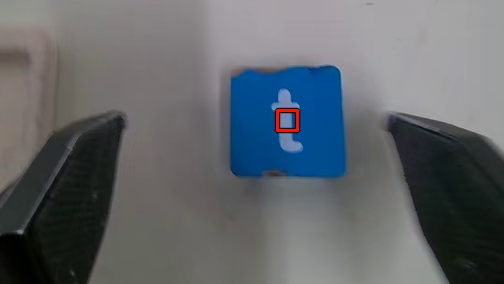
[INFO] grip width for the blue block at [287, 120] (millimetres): 30
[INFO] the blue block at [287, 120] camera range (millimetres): 99
